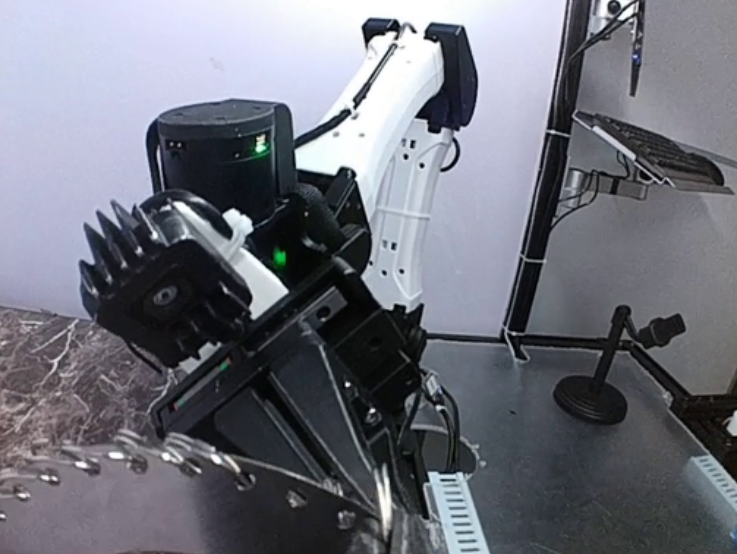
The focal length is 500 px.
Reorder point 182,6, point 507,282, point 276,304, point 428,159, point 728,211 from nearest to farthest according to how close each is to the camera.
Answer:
point 276,304, point 428,159, point 182,6, point 507,282, point 728,211

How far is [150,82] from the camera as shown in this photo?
0.656 meters

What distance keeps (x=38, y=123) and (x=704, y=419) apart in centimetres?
113.3

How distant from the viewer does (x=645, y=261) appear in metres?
0.986

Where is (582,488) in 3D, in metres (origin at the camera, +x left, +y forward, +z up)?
(-0.235, 0.487, -0.235)

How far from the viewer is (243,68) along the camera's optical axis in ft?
2.167

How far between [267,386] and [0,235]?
82.5 cm

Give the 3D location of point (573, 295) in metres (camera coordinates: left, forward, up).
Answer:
(-0.414, 0.959, -0.038)

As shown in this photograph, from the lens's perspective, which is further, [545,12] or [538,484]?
[545,12]

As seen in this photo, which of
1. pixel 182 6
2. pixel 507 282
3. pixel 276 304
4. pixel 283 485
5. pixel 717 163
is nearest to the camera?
pixel 283 485

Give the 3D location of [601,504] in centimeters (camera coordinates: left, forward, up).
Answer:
(-24.8, 46.1, -24.5)

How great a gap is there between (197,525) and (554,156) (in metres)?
0.730

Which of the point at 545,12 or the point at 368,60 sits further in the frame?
the point at 545,12

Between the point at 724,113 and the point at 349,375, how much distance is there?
1135 mm

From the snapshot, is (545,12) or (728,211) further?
(728,211)

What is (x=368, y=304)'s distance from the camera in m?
0.197

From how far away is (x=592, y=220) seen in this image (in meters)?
0.927

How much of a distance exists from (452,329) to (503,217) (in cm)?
20.3

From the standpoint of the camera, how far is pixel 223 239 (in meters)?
0.162

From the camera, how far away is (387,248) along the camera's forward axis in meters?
0.503

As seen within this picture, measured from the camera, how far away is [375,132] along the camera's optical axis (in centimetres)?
34.4

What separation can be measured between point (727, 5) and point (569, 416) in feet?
3.124

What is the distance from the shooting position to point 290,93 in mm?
678
